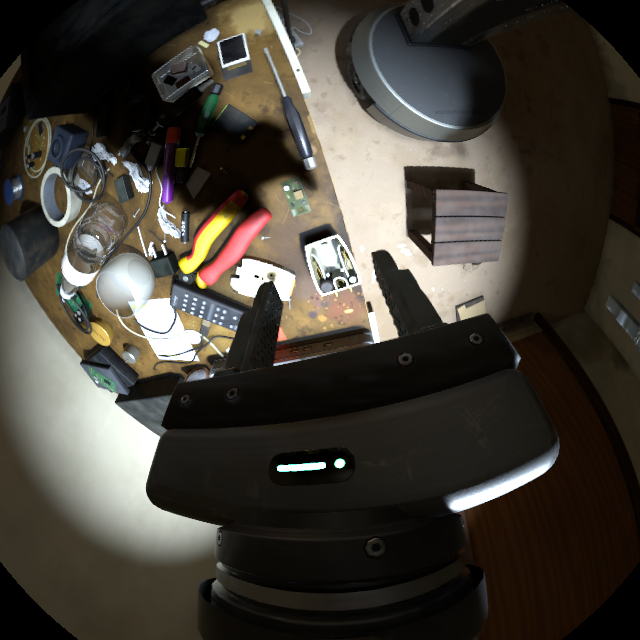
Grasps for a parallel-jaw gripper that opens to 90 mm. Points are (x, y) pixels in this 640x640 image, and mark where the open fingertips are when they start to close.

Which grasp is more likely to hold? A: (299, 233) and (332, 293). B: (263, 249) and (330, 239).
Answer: A

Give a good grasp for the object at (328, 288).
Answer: [[302, 269], [360, 249]]

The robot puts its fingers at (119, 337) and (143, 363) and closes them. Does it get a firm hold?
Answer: Yes

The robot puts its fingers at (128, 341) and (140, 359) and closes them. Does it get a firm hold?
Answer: Yes

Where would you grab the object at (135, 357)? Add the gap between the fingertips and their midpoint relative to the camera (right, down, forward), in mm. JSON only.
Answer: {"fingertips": [[122, 342], [142, 359]], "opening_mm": 54, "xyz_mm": [-366, 61, 370]}

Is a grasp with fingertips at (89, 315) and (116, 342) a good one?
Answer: Yes

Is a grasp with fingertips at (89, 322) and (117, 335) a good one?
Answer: No

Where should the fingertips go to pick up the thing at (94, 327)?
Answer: [[87, 314], [116, 344]]

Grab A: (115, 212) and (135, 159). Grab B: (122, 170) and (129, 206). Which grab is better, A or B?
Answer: B

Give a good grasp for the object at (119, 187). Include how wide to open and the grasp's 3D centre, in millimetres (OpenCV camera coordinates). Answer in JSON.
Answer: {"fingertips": [[120, 161], [133, 215]], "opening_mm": 76, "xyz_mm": [-238, -161, 197]}

